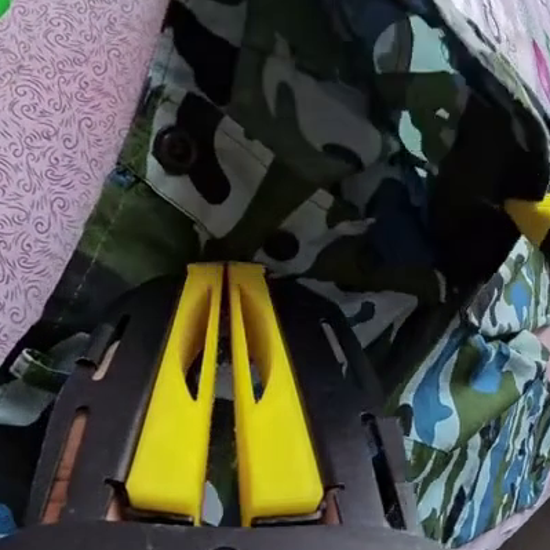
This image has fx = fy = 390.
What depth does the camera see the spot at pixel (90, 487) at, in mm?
approx. 57mm

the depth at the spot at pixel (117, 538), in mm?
approx. 47mm

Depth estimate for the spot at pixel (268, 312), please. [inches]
approx. 4.0in

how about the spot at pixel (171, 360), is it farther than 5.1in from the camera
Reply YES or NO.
NO

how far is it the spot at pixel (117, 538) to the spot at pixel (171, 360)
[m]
approx. 0.043m

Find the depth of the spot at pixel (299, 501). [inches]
approx. 2.5in

